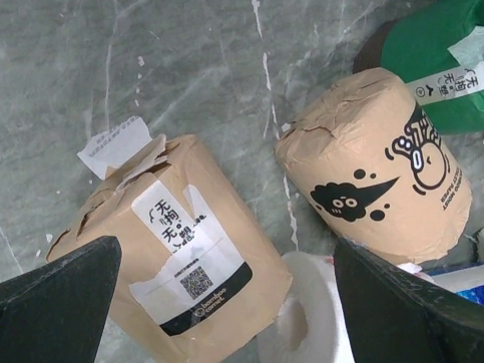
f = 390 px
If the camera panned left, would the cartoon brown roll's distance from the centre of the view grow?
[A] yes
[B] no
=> A
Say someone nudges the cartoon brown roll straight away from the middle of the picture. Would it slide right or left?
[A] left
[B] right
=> B
